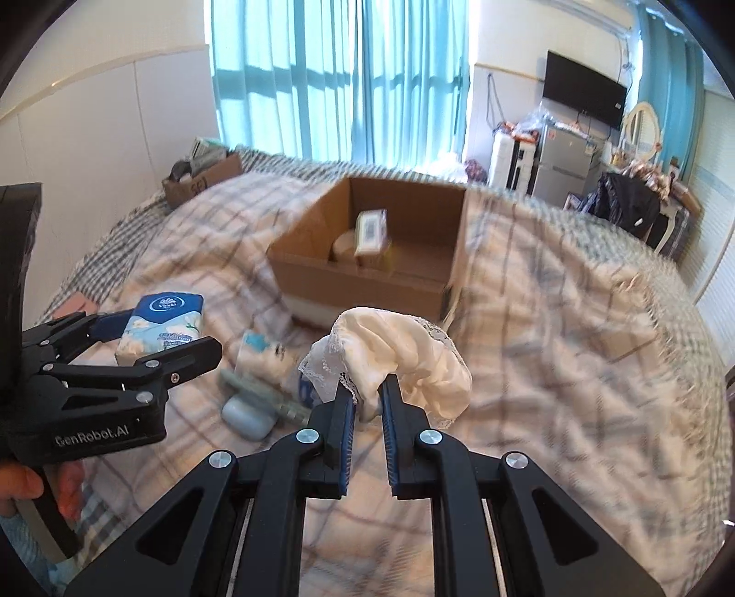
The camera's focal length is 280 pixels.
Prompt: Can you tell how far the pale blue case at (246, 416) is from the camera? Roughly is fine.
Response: The pale blue case at (246, 416) is at a depth of 0.23 metres.

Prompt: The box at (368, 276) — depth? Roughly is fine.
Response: The box at (368, 276) sits 0.24 metres from the camera.

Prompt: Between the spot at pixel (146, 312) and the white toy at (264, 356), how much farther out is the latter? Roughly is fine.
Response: Along the optical axis, the white toy at (264, 356) is offset behind the spot at pixel (146, 312) by 0.12 metres.

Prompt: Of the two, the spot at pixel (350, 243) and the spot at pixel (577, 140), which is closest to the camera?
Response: Looking at the spot at pixel (350, 243) and the spot at pixel (577, 140), the camera sits closer to the spot at pixel (350, 243).

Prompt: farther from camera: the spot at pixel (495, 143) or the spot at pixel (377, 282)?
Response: Of the pair the spot at pixel (495, 143) and the spot at pixel (377, 282), the one farther out is the spot at pixel (495, 143).

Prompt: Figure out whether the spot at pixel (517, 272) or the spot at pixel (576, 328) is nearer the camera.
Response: In the comparison between the spot at pixel (576, 328) and the spot at pixel (517, 272), the closer to the camera is the spot at pixel (576, 328).

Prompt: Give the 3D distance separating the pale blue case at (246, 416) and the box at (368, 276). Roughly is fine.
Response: The direct distance between the pale blue case at (246, 416) and the box at (368, 276) works out to 0.17 metres.

